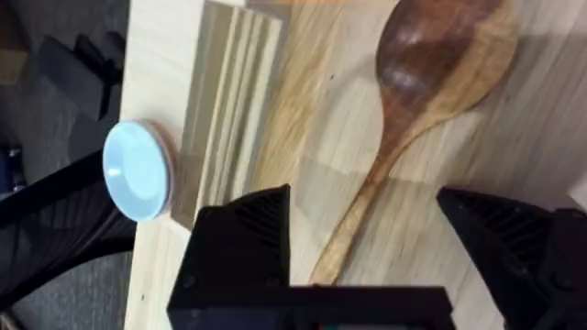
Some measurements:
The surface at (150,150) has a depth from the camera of 24.6 cm.
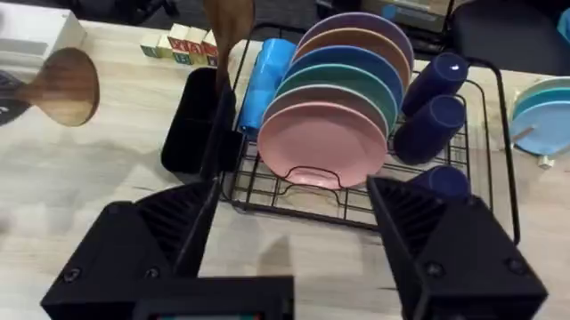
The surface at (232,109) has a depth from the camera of 49.3 cm.
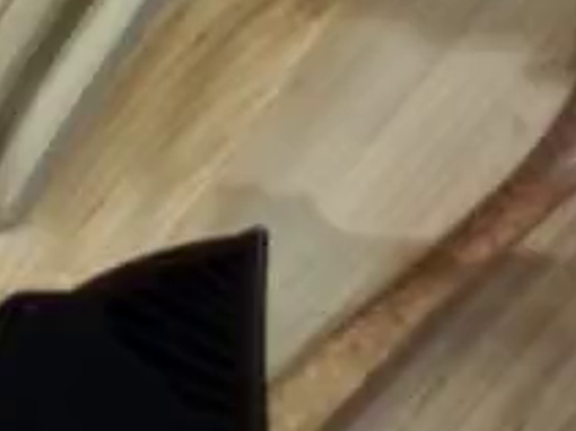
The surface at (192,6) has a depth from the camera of 24.7 cm.
